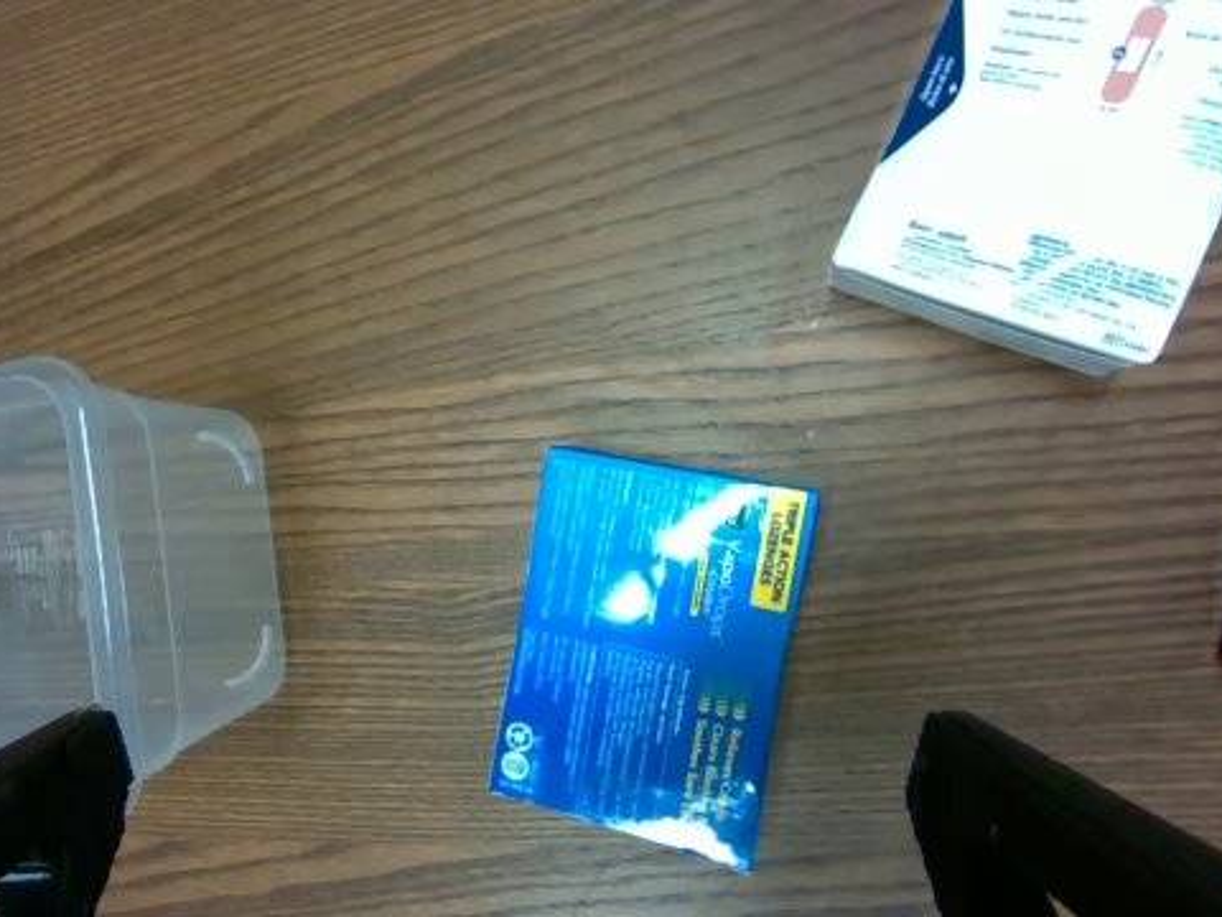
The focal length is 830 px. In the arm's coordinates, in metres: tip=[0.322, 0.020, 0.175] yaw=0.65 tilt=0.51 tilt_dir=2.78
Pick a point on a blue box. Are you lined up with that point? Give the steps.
Blue box: pixel (670, 546)
Where the gripper would land: (658, 575)
Offset right in the picture ~ 0.004 m
Offset up in the picture ~ 0.008 m
Picture right, in the arm's axes = (cos(yaw), sin(yaw)) = (cos(0.65), sin(0.65)) = (0.796, 0.605)
Picture up, in the arm's axes = (-sin(yaw), cos(yaw)) = (-0.605, 0.796)
Move = offset right * picture right + offset up * picture up = 0.004 * (0.796, 0.605) + 0.008 * (-0.605, 0.796) = (-0.002, 0.009) m
New position = tip + move = (0.322, 0.020) + (-0.002, 0.009) = (0.320, 0.029) m
Length of the move = sqrt((-0.002)**2 + 0.009**2) = 0.009 m
Lined up (within 0.02 m)? 0.009 < 0.02, so yes
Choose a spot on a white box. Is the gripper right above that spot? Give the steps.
White box: pixel (1037, 215)
Where the gripper would land: (658, 575)
Offset right in the picture ~ 0.095 m
Offset up in the picture ~ 0.096 m
Picture right, in the arm's axes = (cos(yaw), sin(yaw)) = (cos(0.65), sin(0.65)) = (0.796, 0.605)
Picture up, in the arm's axes = (-sin(yaw), cos(yaw)) = (-0.605, 0.796)
Move = offset right * picture right + offset up * picture up = 0.095 * (0.796, 0.605) + 0.096 * (-0.605, 0.796) = (0.018, 0.134) m
New position = tip + move = (0.322, 0.020) + (0.018, 0.134) = (0.340, 0.154) m
Length of the move = sqrt(0.018**2 + 0.134**2) = 0.135 m
Lined up (within 0.02 m)? 0.135 >= 0.02, so no
